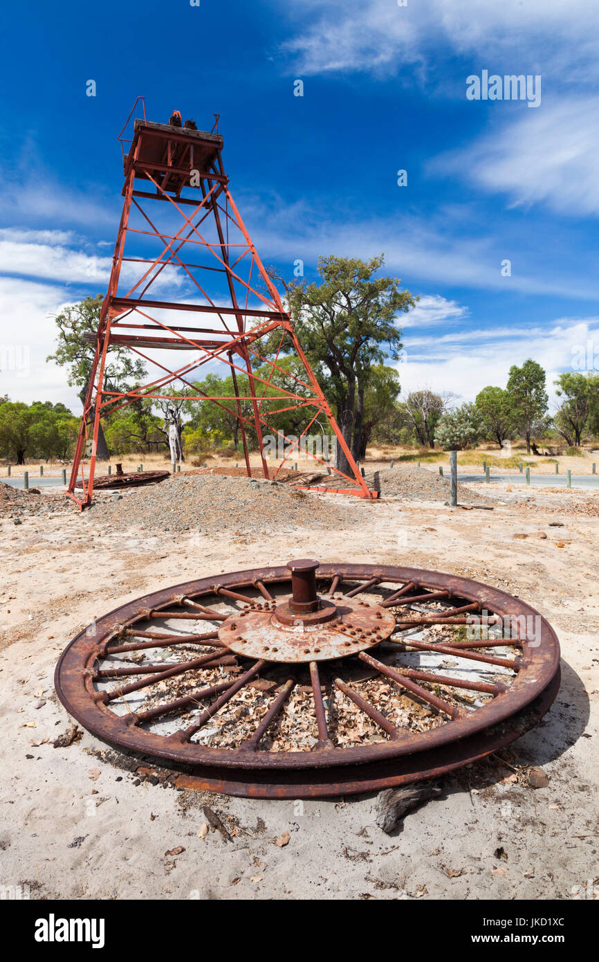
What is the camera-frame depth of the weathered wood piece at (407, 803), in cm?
242.2
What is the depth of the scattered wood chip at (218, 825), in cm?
240.6
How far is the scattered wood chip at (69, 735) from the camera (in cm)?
318.6
